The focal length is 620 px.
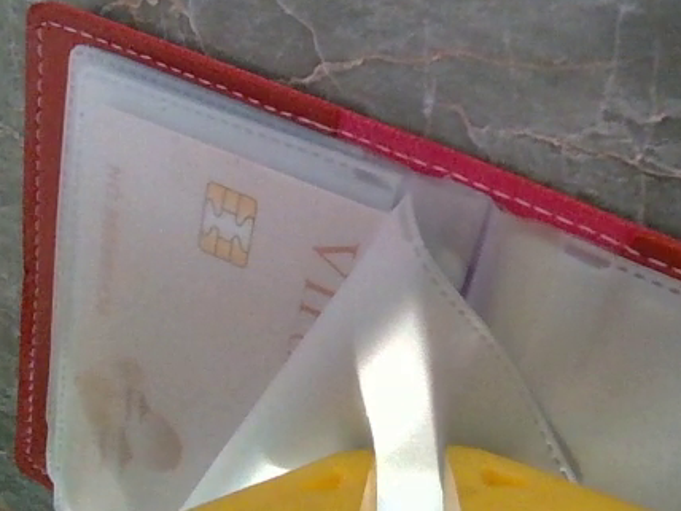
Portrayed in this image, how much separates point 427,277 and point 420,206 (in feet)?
0.033

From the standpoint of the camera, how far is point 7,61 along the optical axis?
123 millimetres

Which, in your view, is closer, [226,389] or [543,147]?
[543,147]

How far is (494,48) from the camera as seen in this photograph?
7.7cm

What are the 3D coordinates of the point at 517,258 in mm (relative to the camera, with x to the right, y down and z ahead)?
(24, 0, 81)

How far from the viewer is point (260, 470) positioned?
0.106 metres

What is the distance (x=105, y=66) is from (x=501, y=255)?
7.4cm

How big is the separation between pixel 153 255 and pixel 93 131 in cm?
2.4

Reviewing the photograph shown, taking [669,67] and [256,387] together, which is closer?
[669,67]

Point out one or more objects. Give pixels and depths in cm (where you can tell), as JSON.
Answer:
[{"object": "clear sleeve page", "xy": [401, 343]}, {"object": "holder", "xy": [179, 80], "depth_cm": 10.2}]

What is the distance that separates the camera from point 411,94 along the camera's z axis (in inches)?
3.32

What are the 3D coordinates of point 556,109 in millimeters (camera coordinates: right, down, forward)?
(27, -18, 75)

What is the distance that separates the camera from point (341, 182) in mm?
91

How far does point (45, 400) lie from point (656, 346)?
12.8 cm

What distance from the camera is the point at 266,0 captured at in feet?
0.300

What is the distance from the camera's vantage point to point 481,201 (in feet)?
0.267

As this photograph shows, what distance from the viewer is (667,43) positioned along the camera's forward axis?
67 millimetres
